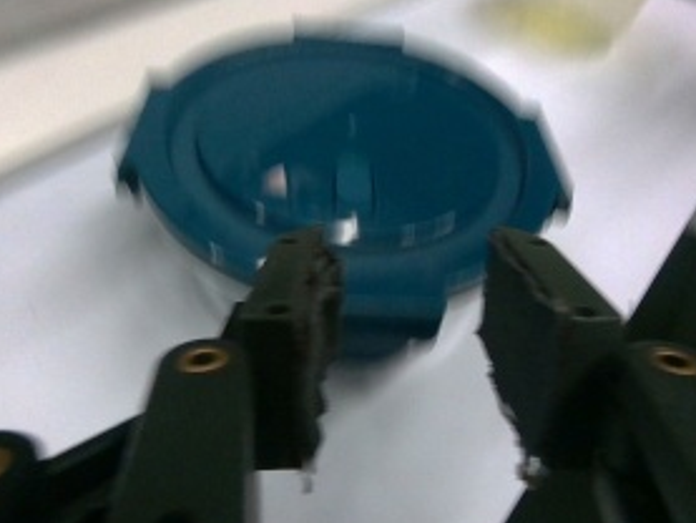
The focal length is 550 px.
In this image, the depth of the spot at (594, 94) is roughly 38.2 centimetres.
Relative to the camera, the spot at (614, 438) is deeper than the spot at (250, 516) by 2.3 centimetres.
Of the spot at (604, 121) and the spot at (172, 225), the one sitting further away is the spot at (604, 121).
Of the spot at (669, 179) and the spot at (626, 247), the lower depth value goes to the spot at (626, 247).
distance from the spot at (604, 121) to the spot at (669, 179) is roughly 6.1 centimetres
